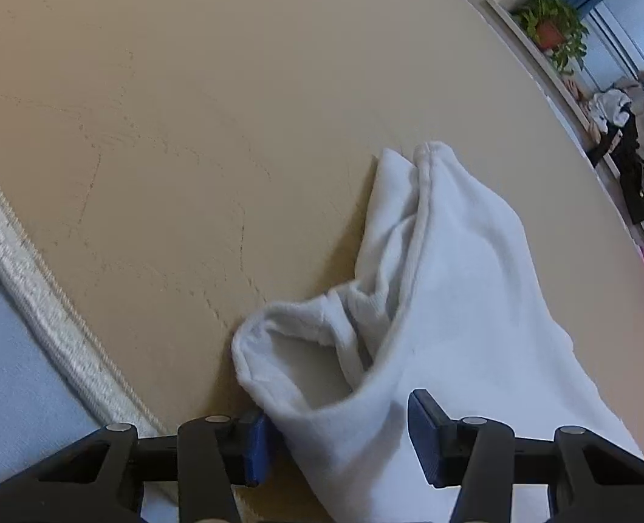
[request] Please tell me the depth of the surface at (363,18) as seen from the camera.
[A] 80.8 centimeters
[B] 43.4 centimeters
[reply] B
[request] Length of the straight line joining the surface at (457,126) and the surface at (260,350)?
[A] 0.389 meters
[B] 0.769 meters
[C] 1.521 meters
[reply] A
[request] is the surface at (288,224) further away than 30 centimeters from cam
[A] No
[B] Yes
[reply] A
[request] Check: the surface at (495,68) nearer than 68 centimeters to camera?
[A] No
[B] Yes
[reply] A
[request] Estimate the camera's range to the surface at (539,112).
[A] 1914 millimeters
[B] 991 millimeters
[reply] B
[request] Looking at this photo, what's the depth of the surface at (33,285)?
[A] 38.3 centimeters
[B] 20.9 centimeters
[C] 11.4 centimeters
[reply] C
